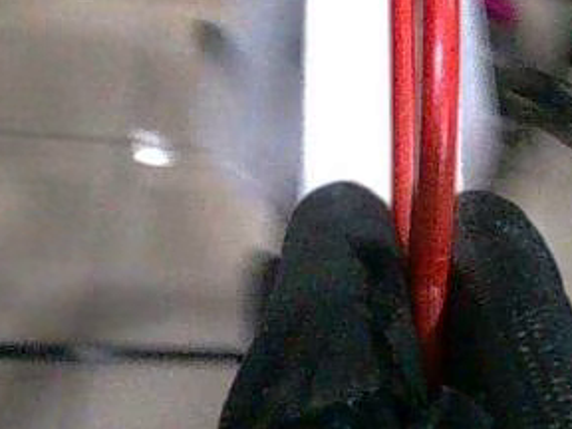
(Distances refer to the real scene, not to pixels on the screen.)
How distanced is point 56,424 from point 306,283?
802mm

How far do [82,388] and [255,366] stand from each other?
808mm

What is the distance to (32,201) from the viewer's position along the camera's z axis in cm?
93.8

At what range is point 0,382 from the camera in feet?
2.734

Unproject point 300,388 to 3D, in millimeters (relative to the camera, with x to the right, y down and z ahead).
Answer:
(1, 13, 61)

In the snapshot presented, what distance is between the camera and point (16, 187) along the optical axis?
94.7 centimetres

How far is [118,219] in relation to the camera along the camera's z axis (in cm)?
92.8

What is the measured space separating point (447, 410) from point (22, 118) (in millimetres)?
1006

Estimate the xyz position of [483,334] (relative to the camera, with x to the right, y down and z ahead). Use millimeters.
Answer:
(17, 10, 67)

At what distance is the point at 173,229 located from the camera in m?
0.923

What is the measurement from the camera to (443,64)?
0.258ft

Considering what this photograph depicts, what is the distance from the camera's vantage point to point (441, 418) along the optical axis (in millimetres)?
65

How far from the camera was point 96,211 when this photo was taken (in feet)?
3.064

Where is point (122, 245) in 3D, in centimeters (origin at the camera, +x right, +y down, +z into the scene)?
(-18.2, 3.4, 91.1)

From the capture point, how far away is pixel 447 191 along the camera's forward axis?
77 millimetres
